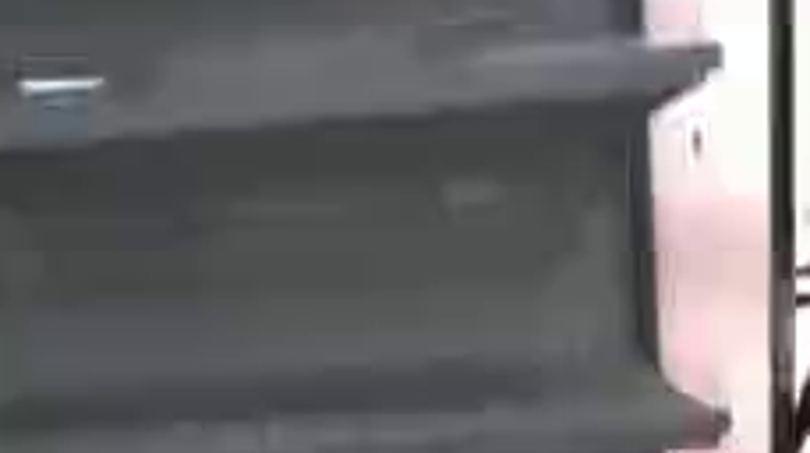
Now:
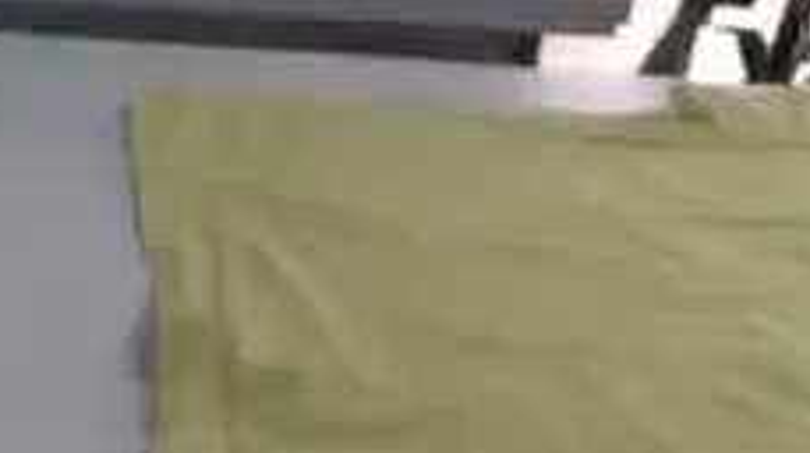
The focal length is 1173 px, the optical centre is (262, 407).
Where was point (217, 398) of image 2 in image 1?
out of view
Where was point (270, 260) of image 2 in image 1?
out of view
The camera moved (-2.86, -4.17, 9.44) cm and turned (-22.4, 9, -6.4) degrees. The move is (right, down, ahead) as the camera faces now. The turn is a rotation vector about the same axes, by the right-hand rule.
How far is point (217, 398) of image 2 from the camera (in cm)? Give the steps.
In image 1: out of view, so can't triangulate
Estimated depth ~ 35.3 cm
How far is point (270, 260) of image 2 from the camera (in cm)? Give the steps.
In image 1: out of view, so can't triangulate
Estimated depth ~ 43.6 cm
